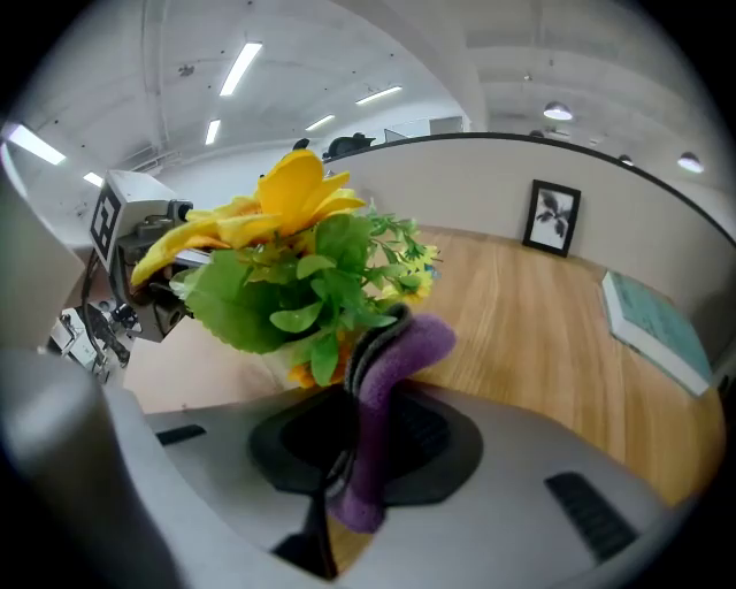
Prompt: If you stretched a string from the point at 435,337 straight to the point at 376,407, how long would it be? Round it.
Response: approx. 0.05 meters

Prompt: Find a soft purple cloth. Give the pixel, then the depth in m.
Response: 397,358, 0.09 meters

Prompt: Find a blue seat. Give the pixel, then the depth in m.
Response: not in view

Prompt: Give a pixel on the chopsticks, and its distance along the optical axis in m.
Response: no chopsticks visible

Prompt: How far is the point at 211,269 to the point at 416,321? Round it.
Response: approx. 0.12 meters

